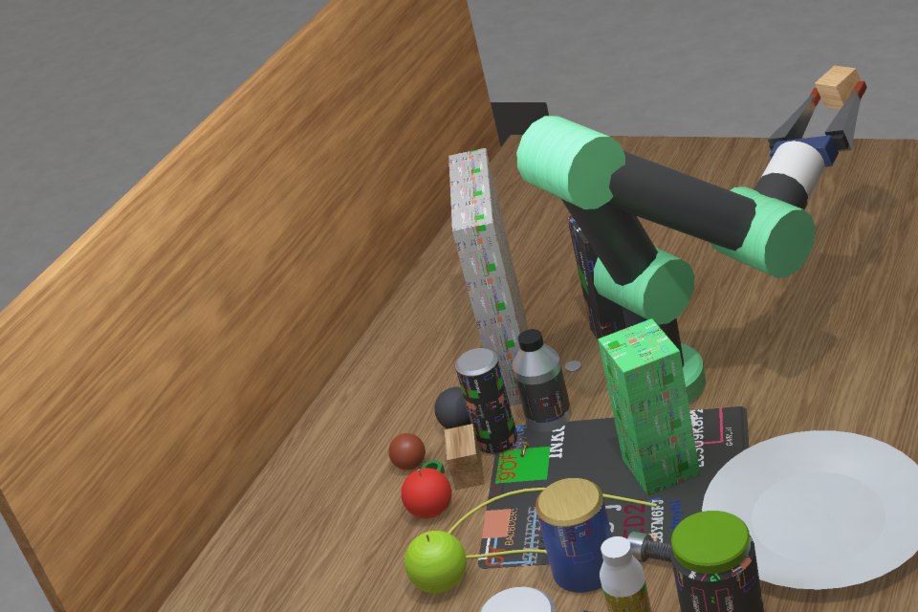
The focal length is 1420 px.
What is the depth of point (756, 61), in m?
4.12
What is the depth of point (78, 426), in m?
1.59
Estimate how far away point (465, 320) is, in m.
2.05
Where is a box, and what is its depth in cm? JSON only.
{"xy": [487, 260], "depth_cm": 173.5}
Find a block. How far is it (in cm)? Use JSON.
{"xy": [837, 85], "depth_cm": 179.2}
